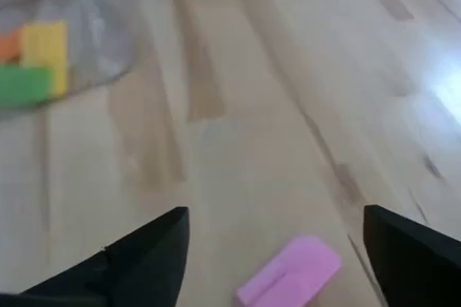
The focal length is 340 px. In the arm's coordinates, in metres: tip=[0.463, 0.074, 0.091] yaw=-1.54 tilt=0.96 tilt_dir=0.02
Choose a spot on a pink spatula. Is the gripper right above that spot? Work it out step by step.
Pink spatula: at (288, 287)
Where the gripper would land: (269, 299)
Error right in the image ≈ 0.011 m
Error up in the image ≈ 0.008 m
Image right, in the arm's axes = (cos(yaw), sin(yaw)) = (cos(-1.54), sin(-1.54)) = (0.031, -1.000)
Image up, in the arm's axes = (-sin(yaw), cos(yaw)) = (1.000, 0.031)
Move = error right × image right + error up × image up = 0.011 × (0.031, -1.000) + 0.008 × (1.000, 0.031) = (0.008, -0.011) m
Target = tip + move = (0.463, 0.074) + (0.008, -0.011) = (0.471, 0.063) m
Distance to move = √(0.008² + (-0.011)²) = 0.014 m
Lined up (within 0.02 m)? 0.014 < 0.02, so yes
